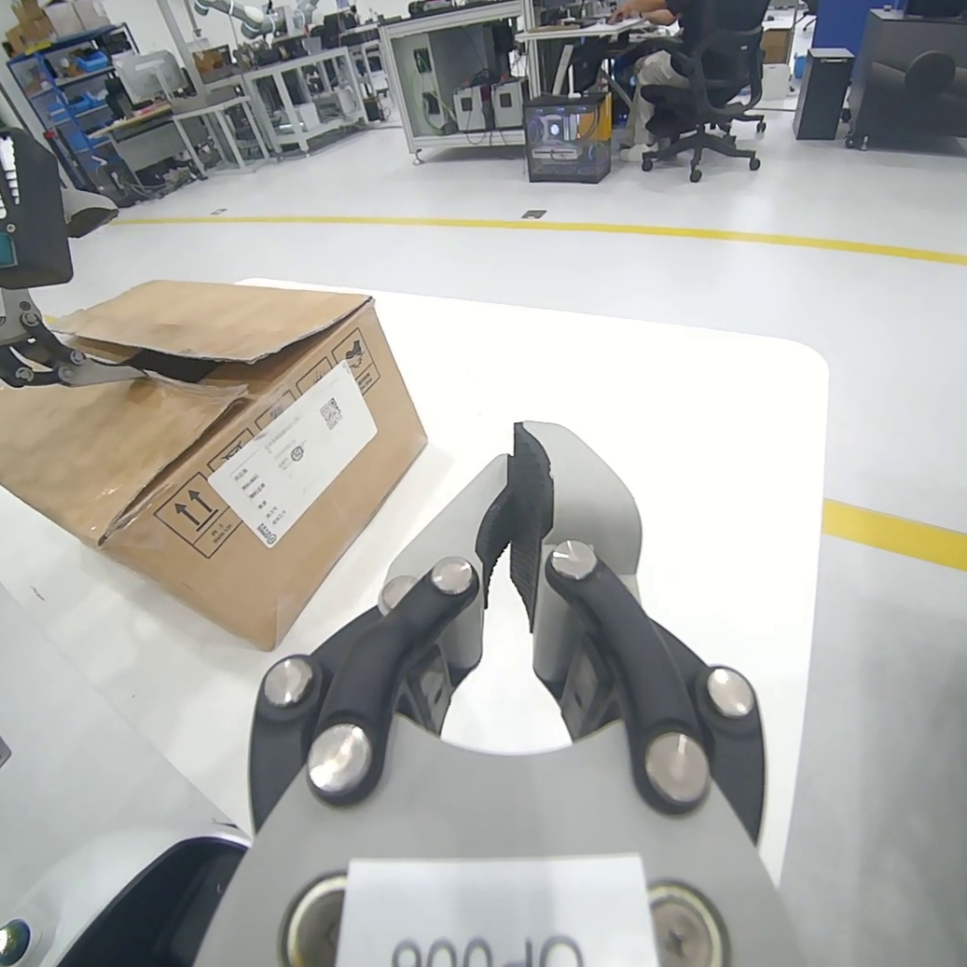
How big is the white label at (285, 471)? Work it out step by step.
Physical span ≈ 12.5 cm
Endpoints: (238, 514), (364, 402)
Span in the image = sqrt((364 - 238)^2 + (514 - 402)^2) = 169 px
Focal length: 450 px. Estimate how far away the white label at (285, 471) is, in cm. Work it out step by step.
Distance = focal length * physical span / span in the image = 450 * 12.5 / 169 = 33.3 cm
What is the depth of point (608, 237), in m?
2.085
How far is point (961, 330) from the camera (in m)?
1.342
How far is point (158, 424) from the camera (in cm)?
26.9
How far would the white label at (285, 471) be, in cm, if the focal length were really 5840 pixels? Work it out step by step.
Distance = focal length * physical span / span in the image = 5840 * 12.5 / 169 = 432.0 cm
